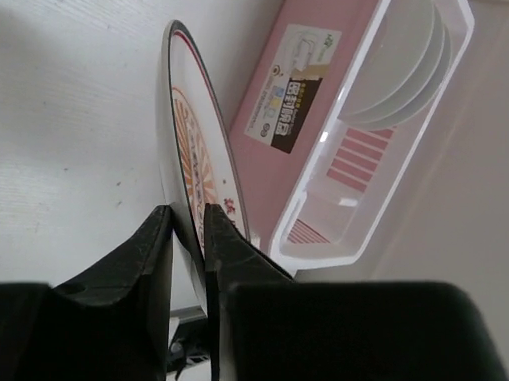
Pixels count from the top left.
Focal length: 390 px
Operator: The printed label @ (306,48) and the dish rack @ (319,180): distance in mm? No need to be exact. Don't use digits.
Robot: Three hundred eight millimetres
Operator: How far does the printed label @ (306,48) extend at its longest in mm? No need to be exact. Don't use digits.
Robot: One hundred forty-seven millimetres
Operator: Depth reading at the dish rack in mm? No need to be exact. Don't use digits.
Robot: Seven hundred nine millimetres
